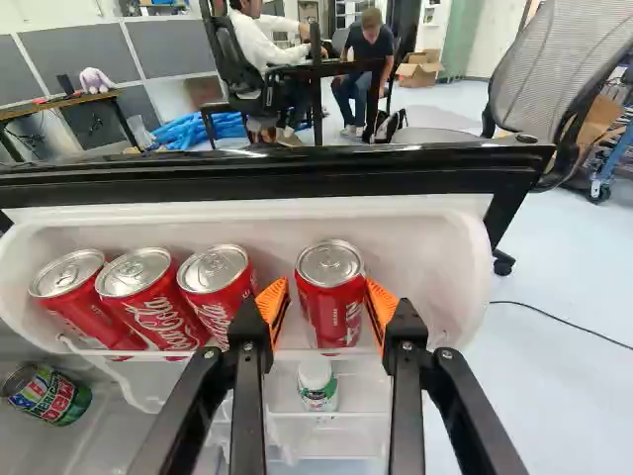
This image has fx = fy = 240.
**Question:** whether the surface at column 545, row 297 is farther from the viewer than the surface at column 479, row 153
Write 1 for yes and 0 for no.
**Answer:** 1

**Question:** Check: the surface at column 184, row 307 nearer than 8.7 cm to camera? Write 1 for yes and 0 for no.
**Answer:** 0

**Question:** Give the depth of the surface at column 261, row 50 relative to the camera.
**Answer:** 171.0 cm.

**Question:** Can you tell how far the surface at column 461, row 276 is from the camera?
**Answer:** 17.5 cm.

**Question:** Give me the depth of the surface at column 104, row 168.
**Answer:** 17.1 cm.

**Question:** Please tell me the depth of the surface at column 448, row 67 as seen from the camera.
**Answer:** 560.1 cm.

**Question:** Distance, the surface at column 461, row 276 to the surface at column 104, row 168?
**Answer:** 27.6 cm.

